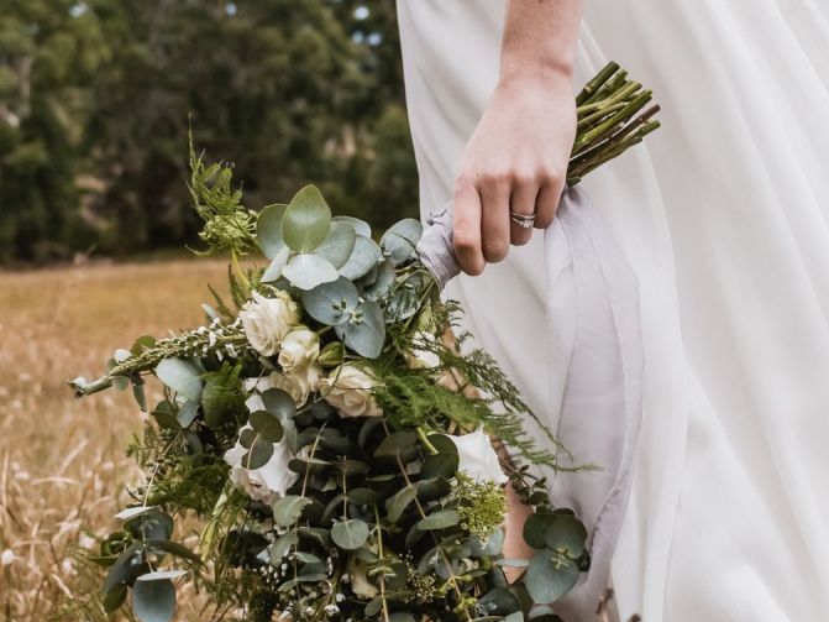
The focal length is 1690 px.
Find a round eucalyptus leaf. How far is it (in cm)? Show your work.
Location: (305, 220)
Edges: (298, 251), (314, 186)
Span in pixels = √((314 - 298)² + (251 - 186)²) = 67 px
Real span ≈ 5.0 cm
Distance from the camera = focal length × real span / span in pixels = 1690 × 5.0 / 67 = 126.1 cm
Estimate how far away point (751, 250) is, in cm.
140.9
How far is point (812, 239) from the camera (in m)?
1.398
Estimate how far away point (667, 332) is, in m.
1.373
